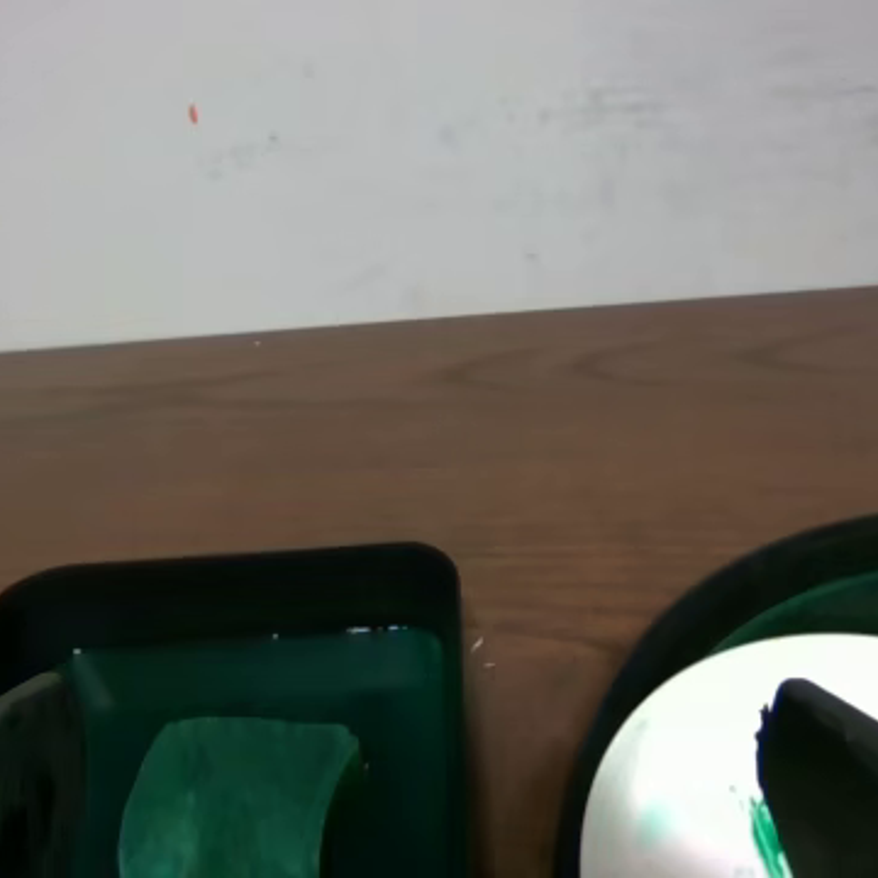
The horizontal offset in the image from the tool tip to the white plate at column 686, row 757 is 9 cm to the right.
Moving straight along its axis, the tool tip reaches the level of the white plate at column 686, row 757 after 11 cm.
